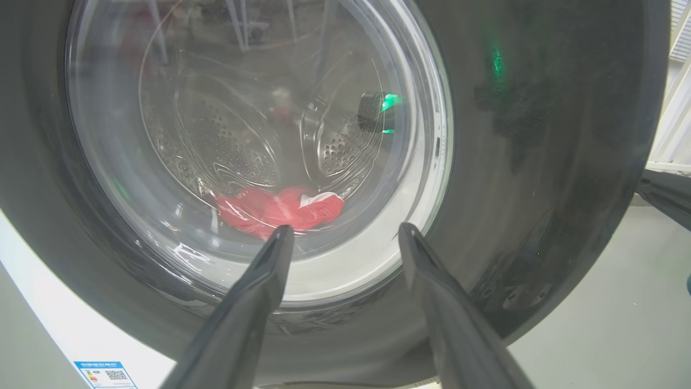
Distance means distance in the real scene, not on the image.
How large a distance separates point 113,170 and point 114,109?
0.199ft

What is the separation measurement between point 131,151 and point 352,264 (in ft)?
0.936

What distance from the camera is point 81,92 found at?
0.220 metres

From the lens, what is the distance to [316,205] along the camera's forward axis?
0.340 metres

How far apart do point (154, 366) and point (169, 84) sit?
393mm

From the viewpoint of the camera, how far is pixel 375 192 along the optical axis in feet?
1.038

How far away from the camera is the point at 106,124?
0.801 feet

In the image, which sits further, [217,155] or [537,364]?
[537,364]

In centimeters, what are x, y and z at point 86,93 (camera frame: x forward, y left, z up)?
(22.3, 23.1, 8.5)

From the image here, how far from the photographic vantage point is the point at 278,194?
0.343 metres

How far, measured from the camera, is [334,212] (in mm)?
336

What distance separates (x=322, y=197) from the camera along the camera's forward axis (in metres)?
0.339

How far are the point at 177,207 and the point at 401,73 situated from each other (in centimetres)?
28.7

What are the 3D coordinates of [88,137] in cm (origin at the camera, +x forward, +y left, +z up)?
(23.6, 24.1, 4.8)

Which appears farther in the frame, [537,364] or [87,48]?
[537,364]

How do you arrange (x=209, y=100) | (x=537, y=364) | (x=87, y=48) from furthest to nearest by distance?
(x=537, y=364) → (x=209, y=100) → (x=87, y=48)

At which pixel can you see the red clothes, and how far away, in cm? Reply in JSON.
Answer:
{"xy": [280, 210], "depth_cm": 34.2}

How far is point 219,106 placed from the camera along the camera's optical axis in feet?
0.968
